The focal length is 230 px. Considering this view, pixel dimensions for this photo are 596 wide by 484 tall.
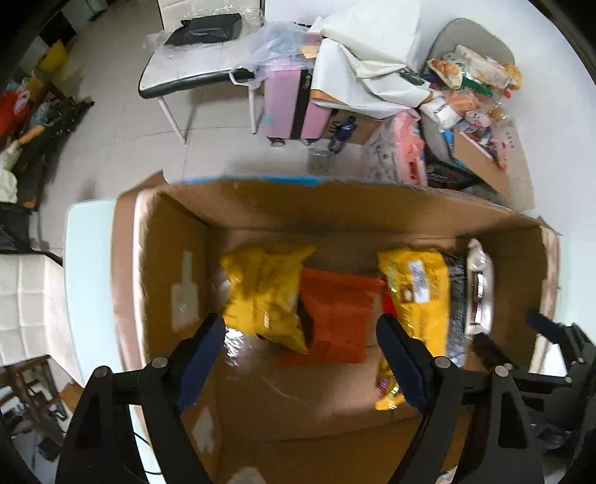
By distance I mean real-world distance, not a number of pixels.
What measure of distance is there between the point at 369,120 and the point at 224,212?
811 mm

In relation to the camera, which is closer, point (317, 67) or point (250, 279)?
point (250, 279)

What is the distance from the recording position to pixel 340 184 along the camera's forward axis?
0.334ft

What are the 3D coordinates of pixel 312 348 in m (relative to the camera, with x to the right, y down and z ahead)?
(0.009, 0.073, 0.165)

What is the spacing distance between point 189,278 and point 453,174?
1032 mm

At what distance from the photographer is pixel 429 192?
10.7cm

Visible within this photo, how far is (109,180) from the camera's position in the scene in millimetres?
822

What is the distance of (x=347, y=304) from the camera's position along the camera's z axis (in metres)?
0.173

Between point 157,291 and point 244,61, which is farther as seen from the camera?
point 244,61

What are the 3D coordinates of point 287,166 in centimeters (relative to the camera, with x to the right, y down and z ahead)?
(-5.5, -37.4, 93.4)

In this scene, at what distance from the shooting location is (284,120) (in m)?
0.722

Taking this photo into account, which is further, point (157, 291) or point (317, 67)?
point (317, 67)

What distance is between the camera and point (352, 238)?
20.7cm

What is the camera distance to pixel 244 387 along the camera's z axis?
0.191m

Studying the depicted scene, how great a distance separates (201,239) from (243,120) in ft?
3.224

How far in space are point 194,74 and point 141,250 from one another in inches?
27.93

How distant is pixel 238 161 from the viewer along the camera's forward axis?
911 mm

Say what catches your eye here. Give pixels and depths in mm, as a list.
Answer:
- orange bag (339, 313): 170 mm
- pink suitcase (287, 108): 646 mm
- white chair (194, 71): 479 mm
- white pack (481, 283): 179 mm
- yellow-and-black pack (417, 294): 179 mm
- yellow bag (265, 290): 160 mm
